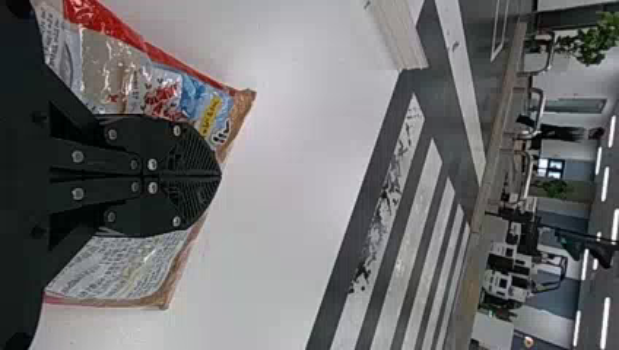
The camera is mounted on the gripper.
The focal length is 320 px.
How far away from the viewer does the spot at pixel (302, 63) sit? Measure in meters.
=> 0.33 m
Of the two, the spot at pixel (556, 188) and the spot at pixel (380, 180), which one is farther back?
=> the spot at pixel (556, 188)
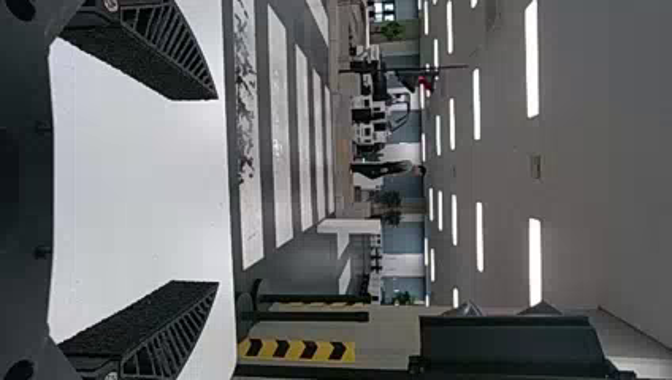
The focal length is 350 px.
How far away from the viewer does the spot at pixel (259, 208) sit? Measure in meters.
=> 2.78 m
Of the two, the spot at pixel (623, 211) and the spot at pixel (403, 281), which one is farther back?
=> the spot at pixel (403, 281)
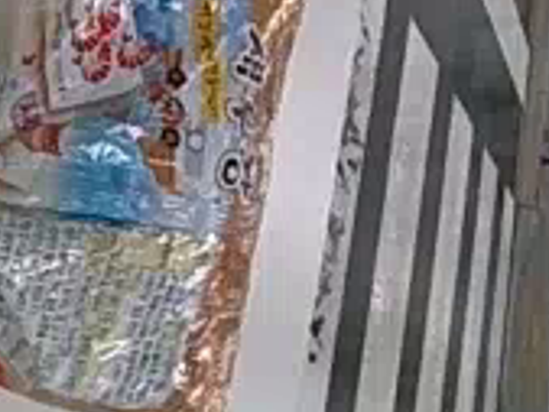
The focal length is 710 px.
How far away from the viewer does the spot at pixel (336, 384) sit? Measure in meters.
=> 2.76 m
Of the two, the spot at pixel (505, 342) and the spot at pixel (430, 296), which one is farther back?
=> the spot at pixel (505, 342)
